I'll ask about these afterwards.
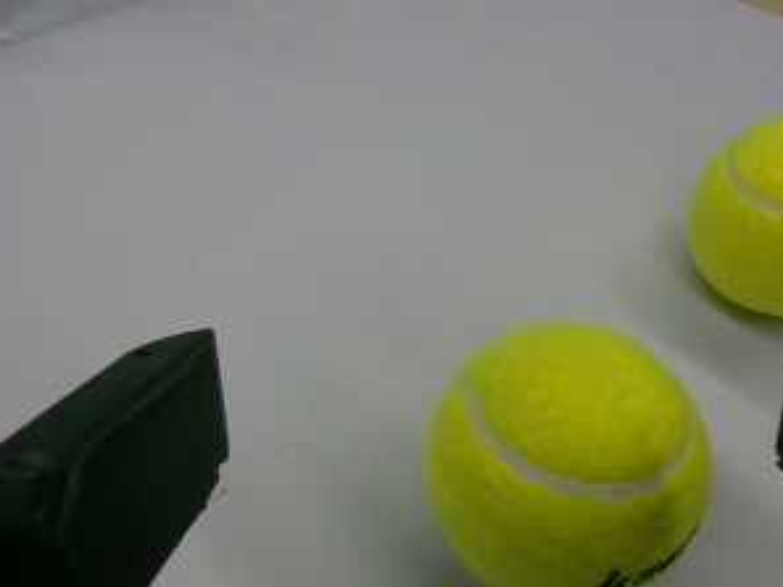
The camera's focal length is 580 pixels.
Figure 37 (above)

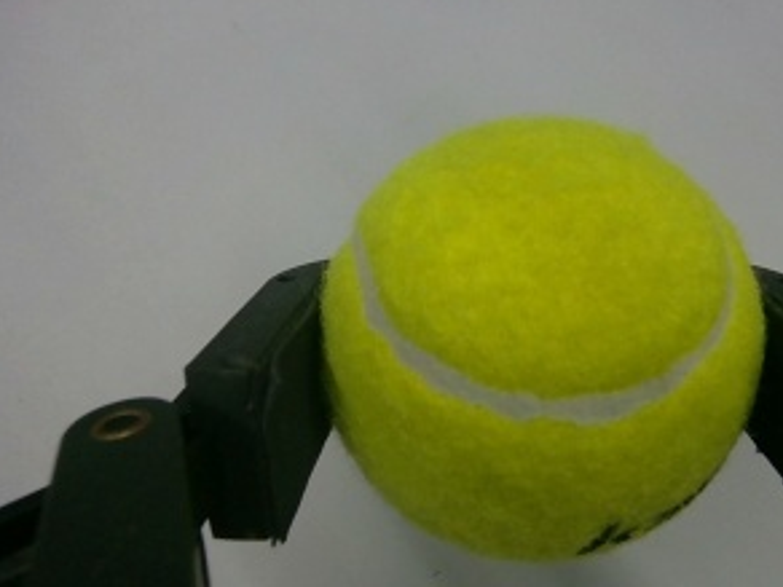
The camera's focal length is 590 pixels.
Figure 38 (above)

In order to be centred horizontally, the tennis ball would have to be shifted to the left.
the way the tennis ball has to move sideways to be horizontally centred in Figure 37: left.
